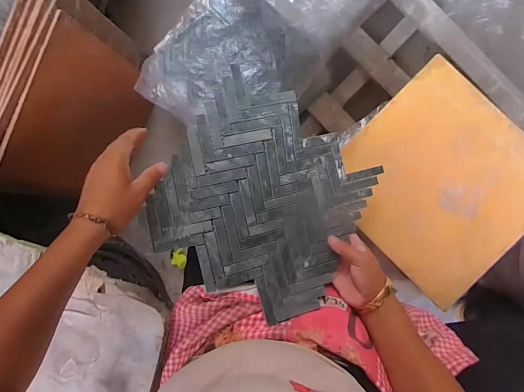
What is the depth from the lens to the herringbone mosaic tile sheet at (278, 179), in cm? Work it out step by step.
Edges: (297, 101), (201, 270)
Physical size across the view ~ 27.3 cm
Size in the image = sqrt((297 - 201)**2 + (270 - 101)**2) = 194 px
Focal length ~ 330 px
Distance from the camera = focal length * physical size / size in the image = 330 * 27.3 / 194 = 46.4 cm
